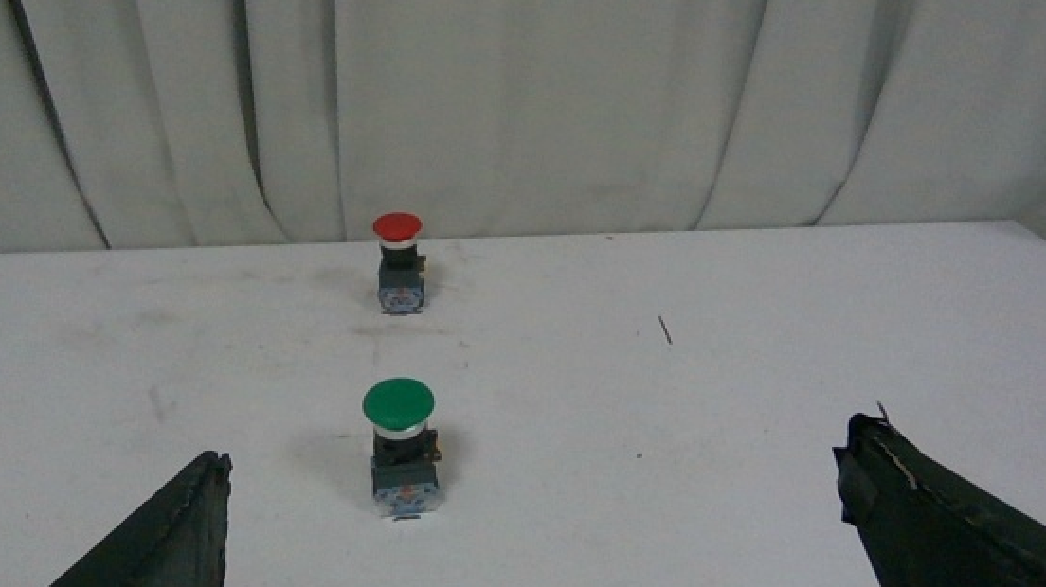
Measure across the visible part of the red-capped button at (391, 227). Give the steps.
Real size ≈ 3.7 cm
Opposite edges: (374, 227), (421, 227)
Size in the image = 421 - 374 = 47 px
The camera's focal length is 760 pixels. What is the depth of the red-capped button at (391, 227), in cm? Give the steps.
Distance from the camera = focal length × real size / size in the image = 760 × 3.7 / 47 = 59.8 cm
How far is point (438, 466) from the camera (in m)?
0.470
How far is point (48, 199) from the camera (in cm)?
69.5
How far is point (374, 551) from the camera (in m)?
0.414
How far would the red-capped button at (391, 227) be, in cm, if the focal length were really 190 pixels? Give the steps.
Distance from the camera = focal length × real size / size in the image = 190 × 3.7 / 47 = 15.0 cm
